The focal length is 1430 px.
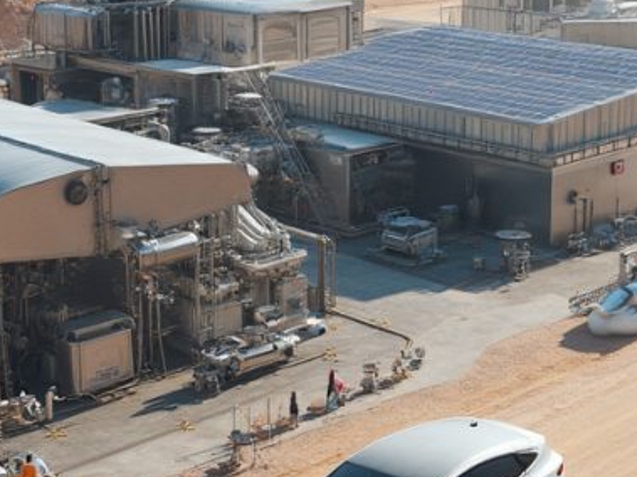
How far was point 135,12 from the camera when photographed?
4846 cm

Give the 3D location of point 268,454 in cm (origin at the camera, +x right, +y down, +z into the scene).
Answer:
(-89, 383, 2554)

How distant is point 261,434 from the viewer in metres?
26.3

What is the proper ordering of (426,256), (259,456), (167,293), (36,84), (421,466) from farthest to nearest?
(36,84), (426,256), (167,293), (259,456), (421,466)

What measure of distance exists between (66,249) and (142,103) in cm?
1996

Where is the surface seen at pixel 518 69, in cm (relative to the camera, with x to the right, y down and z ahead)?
(623, -526, 4425)

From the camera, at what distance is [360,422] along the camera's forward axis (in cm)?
2684

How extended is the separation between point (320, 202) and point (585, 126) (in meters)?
7.76

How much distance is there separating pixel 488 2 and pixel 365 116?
1224 inches

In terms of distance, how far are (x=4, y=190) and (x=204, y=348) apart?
228 inches

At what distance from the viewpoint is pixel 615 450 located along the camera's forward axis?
24.5m

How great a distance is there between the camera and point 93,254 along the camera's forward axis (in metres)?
28.1

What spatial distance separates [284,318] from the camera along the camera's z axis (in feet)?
104

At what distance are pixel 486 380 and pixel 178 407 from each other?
618cm

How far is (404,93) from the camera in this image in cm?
4262

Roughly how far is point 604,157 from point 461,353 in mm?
11060

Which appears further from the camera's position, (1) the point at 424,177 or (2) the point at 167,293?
(1) the point at 424,177

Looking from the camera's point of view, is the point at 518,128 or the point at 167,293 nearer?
the point at 167,293

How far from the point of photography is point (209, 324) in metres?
30.3

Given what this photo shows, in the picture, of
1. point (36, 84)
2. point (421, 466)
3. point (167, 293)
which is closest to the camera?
point (421, 466)

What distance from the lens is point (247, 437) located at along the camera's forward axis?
997 inches

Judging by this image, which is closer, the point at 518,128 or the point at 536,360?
the point at 536,360

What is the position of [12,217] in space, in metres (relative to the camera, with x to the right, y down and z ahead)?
(-5.67, -0.40, 26.70)
